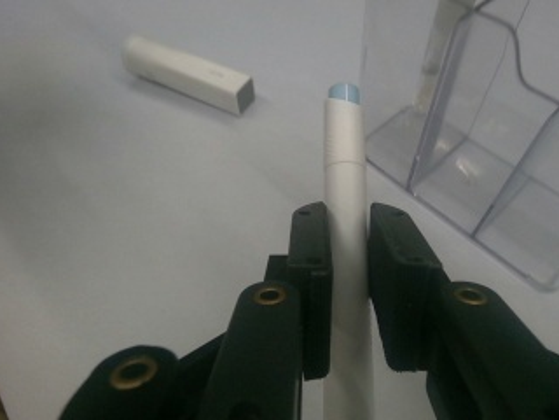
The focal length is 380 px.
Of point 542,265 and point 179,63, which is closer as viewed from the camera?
point 542,265

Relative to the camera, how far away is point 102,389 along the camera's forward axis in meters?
0.05

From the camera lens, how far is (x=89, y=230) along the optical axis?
20.3 cm

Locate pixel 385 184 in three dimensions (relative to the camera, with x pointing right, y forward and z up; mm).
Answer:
(58, 205, 14)

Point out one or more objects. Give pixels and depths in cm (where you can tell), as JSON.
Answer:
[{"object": "white rectangular stick", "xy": [189, 72], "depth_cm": 23.7}, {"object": "clear plastic organizer", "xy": [540, 175]}]

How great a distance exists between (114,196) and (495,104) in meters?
0.19

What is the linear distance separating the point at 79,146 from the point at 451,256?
0.726 ft

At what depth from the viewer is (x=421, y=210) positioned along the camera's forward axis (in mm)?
193

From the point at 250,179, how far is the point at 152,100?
98 millimetres

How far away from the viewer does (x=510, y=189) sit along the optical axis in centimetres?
14.3

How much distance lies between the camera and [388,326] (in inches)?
2.97

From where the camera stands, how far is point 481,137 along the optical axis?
0.14 m

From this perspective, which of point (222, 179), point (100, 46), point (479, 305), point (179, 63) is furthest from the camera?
point (100, 46)

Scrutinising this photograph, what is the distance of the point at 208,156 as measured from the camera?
225mm

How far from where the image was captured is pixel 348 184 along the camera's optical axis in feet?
0.31

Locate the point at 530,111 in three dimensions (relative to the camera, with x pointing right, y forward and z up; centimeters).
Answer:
(8.2, 11.7, 3.2)

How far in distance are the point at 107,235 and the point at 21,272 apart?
0.04 m

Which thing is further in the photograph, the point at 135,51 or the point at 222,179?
the point at 135,51
